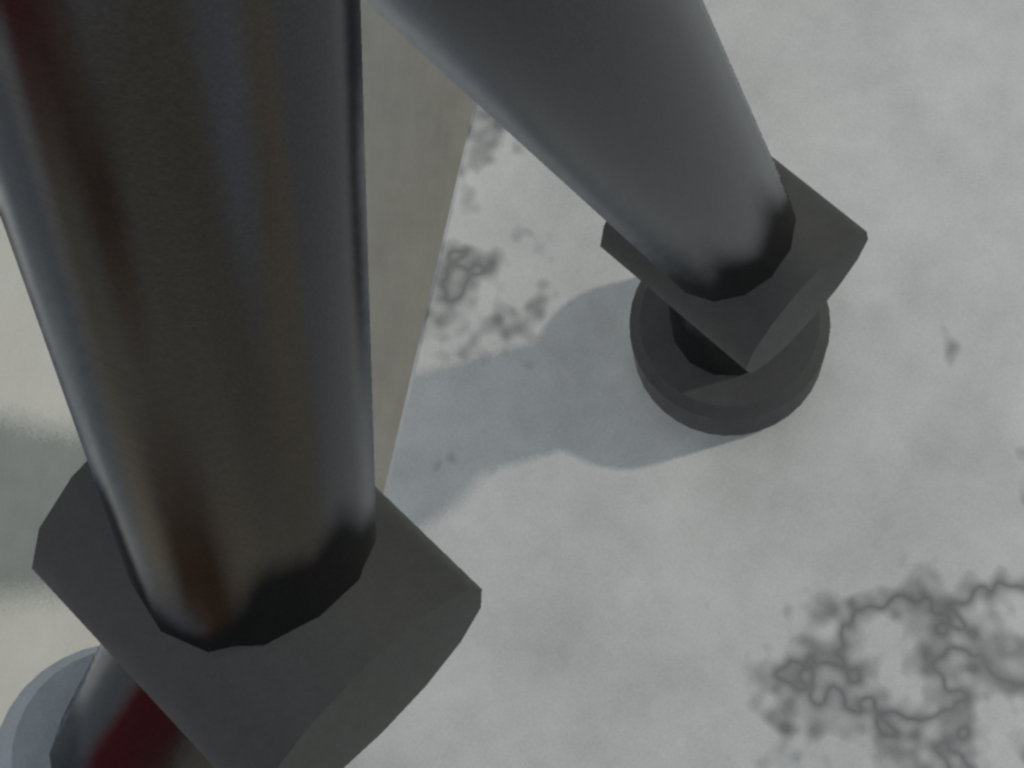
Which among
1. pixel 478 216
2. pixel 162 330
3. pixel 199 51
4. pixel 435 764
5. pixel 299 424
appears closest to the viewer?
pixel 199 51

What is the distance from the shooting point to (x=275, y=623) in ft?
0.76

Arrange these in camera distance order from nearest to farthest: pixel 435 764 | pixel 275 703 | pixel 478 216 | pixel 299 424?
pixel 299 424 < pixel 275 703 < pixel 435 764 < pixel 478 216

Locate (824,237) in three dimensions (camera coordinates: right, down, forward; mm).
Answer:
(91, -43, 419)

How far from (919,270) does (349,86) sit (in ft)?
1.45

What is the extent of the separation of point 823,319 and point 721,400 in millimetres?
48

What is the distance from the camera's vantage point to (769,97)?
0.58 metres

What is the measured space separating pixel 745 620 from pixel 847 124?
203 mm

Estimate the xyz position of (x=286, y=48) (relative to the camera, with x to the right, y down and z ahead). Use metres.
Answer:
(-0.021, -0.032, 0.136)

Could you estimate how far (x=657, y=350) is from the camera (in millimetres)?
527

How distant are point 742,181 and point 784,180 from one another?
11.4 centimetres

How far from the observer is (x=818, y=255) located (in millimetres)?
415

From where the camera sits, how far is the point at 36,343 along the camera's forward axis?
47.1 centimetres

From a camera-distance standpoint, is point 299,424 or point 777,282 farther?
point 777,282

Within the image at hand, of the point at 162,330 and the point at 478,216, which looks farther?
the point at 478,216

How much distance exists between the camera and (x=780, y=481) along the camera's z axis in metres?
0.54

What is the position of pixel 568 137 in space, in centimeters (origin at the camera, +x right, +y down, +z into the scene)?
(0.9, -4.1, 24.1)

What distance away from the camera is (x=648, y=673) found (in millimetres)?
533

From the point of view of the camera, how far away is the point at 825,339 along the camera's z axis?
52.3cm

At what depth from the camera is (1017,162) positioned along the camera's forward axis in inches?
22.18

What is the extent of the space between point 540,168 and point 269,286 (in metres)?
0.44

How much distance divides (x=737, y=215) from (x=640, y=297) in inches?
7.85

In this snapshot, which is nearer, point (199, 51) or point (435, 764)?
point (199, 51)
